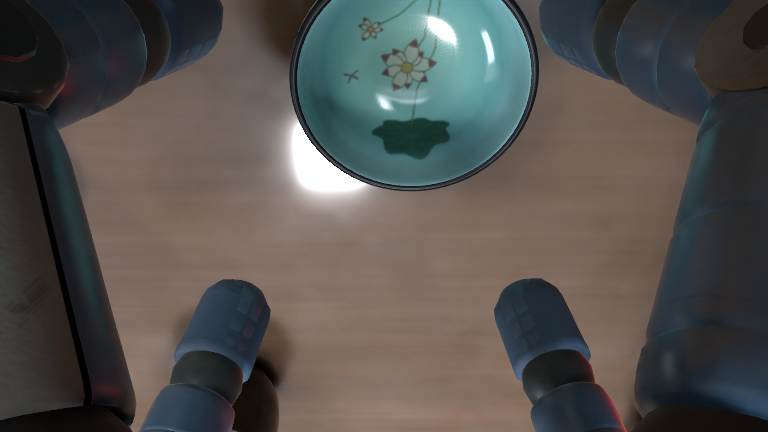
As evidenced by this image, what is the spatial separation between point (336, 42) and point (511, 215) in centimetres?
11.2

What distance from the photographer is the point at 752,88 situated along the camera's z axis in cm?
6.8

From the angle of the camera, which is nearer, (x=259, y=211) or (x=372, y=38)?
(x=372, y=38)

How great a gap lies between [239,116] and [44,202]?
0.186 metres

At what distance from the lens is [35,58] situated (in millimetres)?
73

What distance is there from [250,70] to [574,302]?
19.0 centimetres

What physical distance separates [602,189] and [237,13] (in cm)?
16.6

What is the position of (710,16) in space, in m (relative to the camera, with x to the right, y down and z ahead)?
(0.044, -0.027, 0.082)

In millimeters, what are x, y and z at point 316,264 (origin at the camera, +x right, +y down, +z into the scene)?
(-32, 23, 288)

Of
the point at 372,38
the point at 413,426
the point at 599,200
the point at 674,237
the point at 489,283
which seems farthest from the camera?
the point at 413,426

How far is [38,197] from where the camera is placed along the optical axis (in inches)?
2.39

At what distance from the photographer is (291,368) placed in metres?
0.332

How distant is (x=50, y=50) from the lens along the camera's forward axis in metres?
0.076

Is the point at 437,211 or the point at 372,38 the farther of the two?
the point at 437,211

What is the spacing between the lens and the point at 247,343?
0.549 feet

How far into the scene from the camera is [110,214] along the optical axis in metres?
0.271

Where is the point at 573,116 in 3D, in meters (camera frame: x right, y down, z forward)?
(0.076, -0.040, 0.242)

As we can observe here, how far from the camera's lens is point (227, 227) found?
27.5cm

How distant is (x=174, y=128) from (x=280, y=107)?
1.77 inches

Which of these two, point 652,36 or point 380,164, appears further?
point 380,164

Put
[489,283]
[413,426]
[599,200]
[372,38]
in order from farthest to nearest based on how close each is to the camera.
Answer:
[413,426]
[489,283]
[599,200]
[372,38]

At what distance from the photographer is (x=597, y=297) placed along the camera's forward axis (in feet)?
0.983
